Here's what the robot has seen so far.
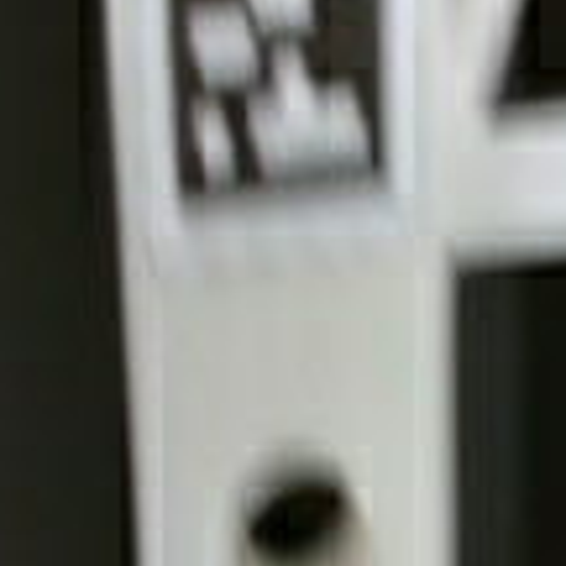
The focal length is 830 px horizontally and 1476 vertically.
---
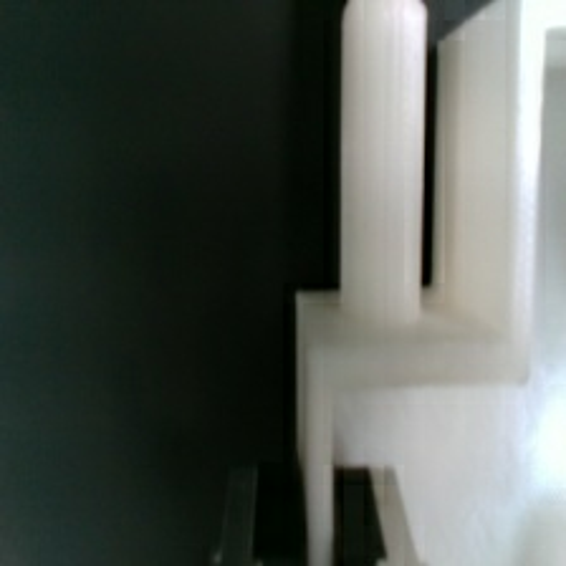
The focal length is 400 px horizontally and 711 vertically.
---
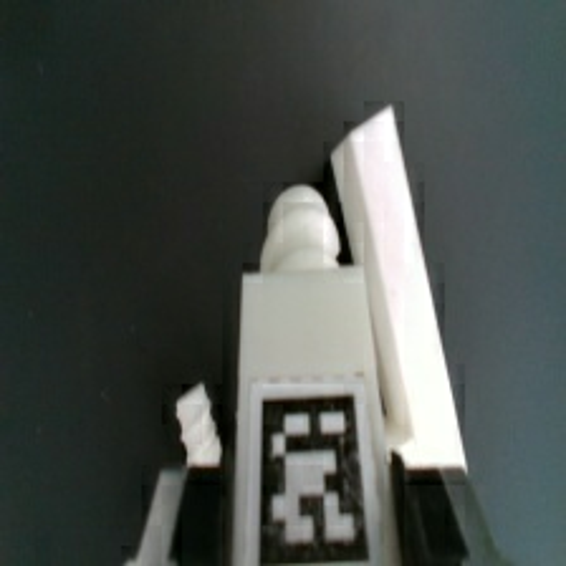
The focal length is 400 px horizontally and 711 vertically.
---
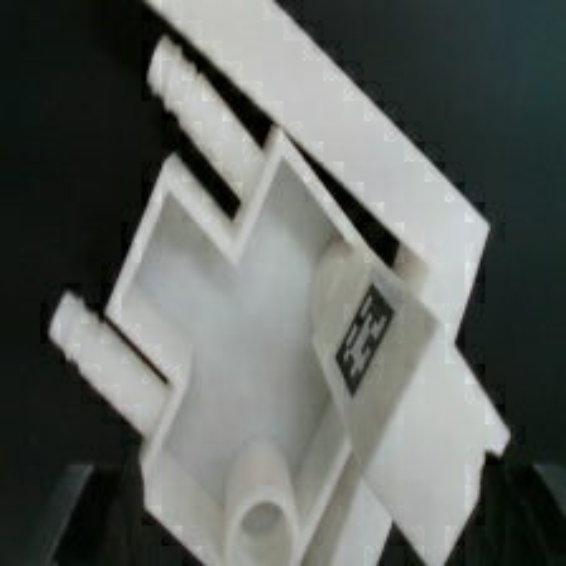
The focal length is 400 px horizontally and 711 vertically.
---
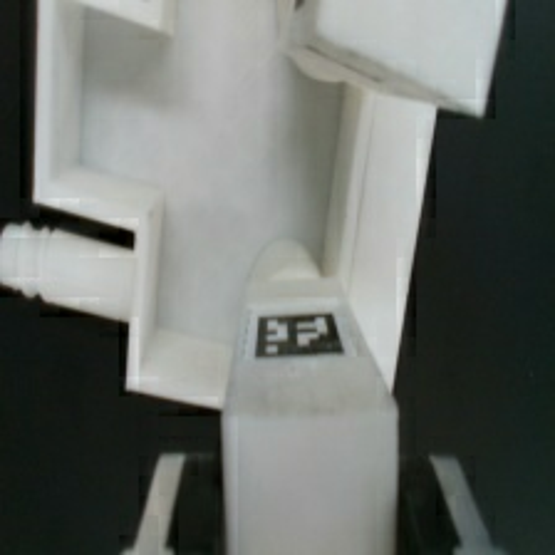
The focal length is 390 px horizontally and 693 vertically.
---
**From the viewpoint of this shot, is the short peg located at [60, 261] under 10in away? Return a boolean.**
True

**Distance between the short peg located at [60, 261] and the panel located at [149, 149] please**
About 1.5in.

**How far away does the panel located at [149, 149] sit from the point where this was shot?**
About 5.8in.

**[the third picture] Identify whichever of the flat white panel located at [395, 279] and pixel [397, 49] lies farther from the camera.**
Pixel [397, 49].

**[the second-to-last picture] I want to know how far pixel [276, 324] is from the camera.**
About 7.4in.

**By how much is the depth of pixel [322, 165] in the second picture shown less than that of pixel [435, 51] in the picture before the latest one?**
3.8in.

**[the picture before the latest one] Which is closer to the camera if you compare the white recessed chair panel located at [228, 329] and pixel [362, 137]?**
Pixel [362, 137].

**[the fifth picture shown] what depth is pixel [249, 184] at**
About 6.1in.

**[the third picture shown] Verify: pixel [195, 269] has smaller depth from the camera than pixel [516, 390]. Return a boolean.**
True

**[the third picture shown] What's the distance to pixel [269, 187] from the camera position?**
About 7.6in.

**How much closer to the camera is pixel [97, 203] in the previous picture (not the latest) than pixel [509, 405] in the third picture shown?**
1.9in.

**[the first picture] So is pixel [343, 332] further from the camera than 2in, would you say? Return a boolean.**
True

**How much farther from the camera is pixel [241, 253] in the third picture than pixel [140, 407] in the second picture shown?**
3.9in.

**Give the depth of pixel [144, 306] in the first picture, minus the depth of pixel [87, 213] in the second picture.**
1.1in.

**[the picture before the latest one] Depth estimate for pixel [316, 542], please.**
About 7.2in.

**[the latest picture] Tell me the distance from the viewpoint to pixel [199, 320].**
About 6.3in.

